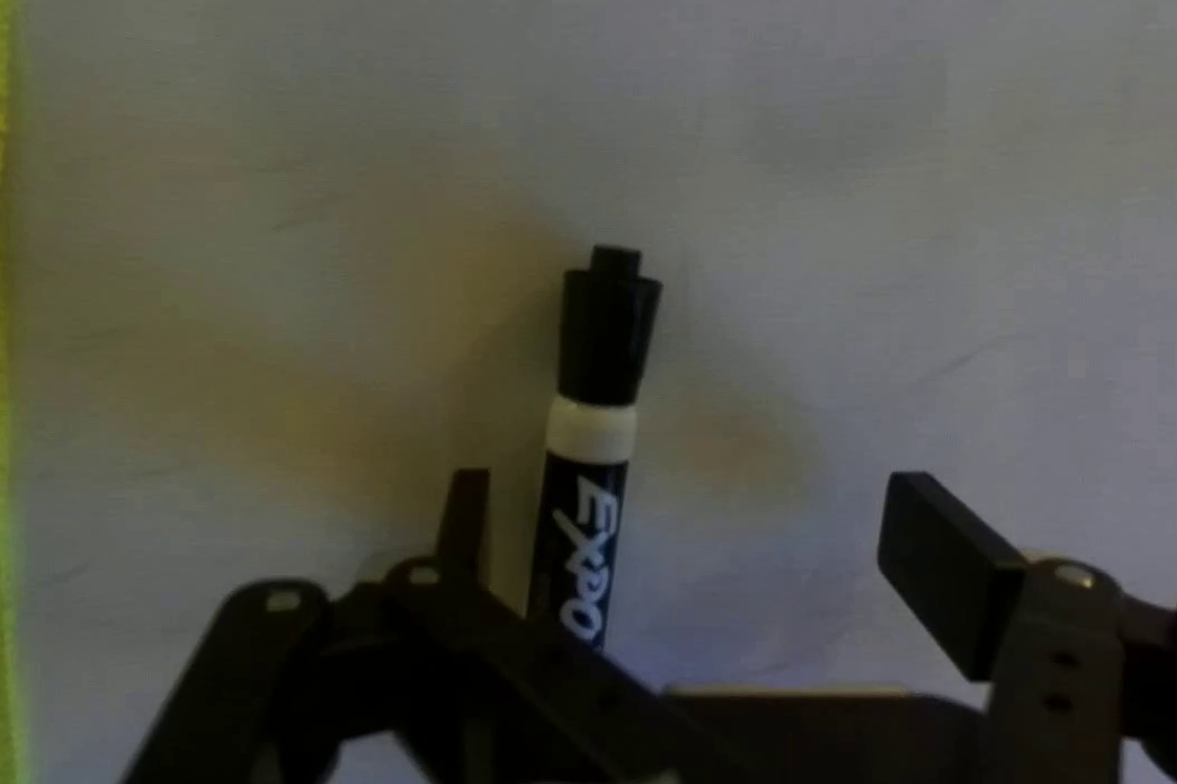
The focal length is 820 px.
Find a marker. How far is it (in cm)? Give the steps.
Position in the image: (590, 436)
Edge pixels: (547, 438), (632, 452)
Apparent span = sqrt((632 - 547)^2 + (452 - 438)^2) = 86 px
True span: about 1.6 cm
Distance = focal length * true span / apparent span = 820 * 1.6 / 86 = 15.3 cm
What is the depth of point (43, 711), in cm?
17.5
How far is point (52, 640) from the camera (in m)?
0.17
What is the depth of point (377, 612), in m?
0.12
